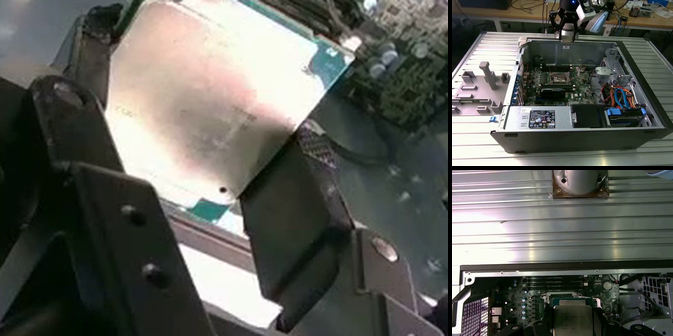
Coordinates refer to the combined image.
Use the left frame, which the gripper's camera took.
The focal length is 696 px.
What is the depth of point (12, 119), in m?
0.114
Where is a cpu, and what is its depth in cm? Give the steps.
Location: (216, 102)
Edge pixels: (112, 45), (283, 139)
Apparent span = √((283 - 112)² + (139 - 45)²) = 195 px
Physical span ≈ 4.3 cm
Depth = focal length · physical span / apparent span = 696 · 4.3 / 195 = 15.3 cm
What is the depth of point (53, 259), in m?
0.092
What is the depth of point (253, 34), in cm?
14.1
